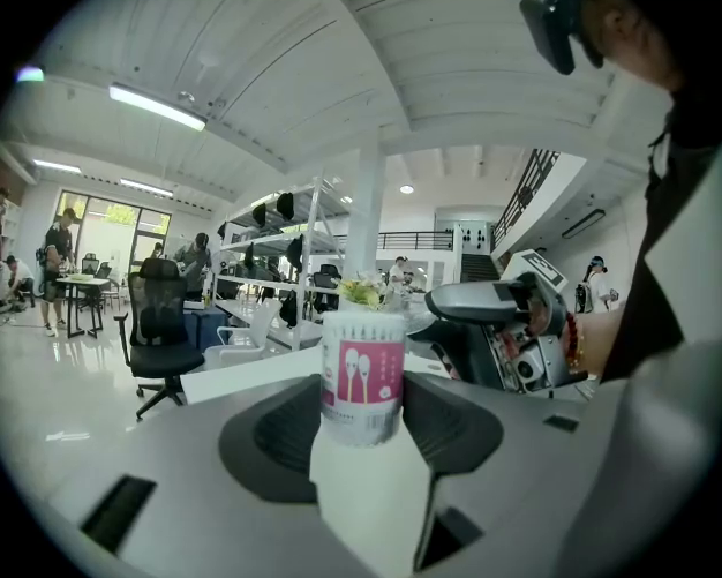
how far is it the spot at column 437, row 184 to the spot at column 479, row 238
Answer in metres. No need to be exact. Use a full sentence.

From the spot at column 437, row 184 to the spot at column 479, row 238 it is 3.2 m.

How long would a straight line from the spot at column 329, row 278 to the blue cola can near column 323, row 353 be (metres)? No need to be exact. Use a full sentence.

There isn't a blue cola can in this view.

